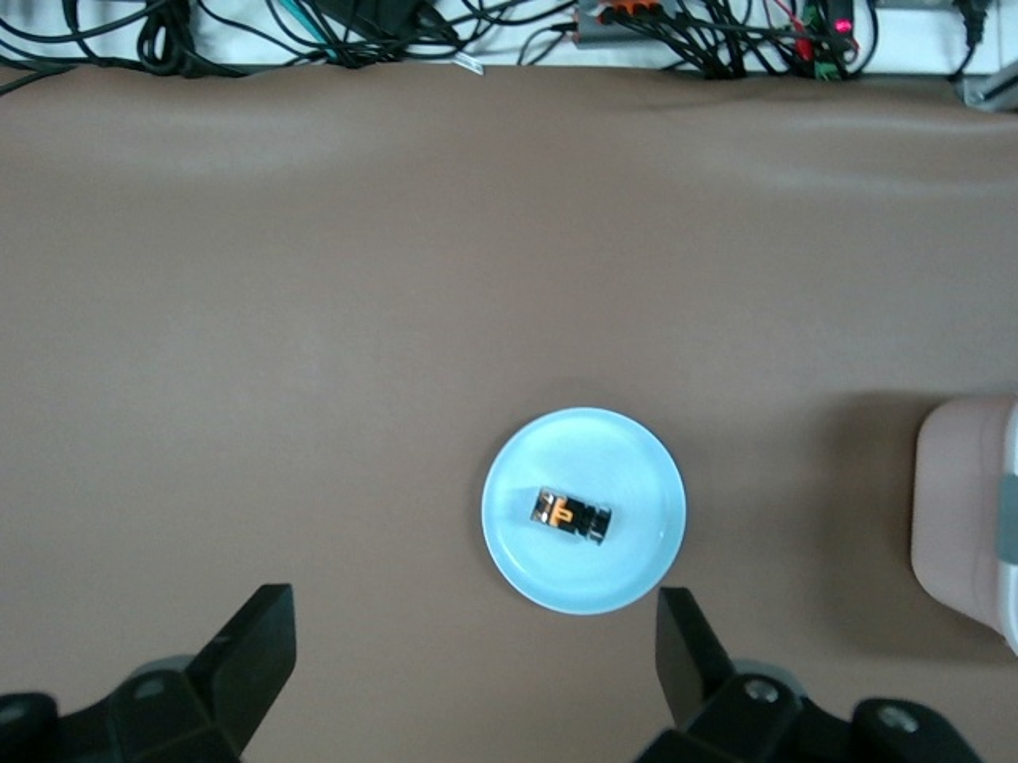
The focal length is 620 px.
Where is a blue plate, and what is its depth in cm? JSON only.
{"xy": [592, 453], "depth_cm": 57.1}
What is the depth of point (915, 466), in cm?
59.2
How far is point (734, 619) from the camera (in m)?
0.580
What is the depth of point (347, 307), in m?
0.569
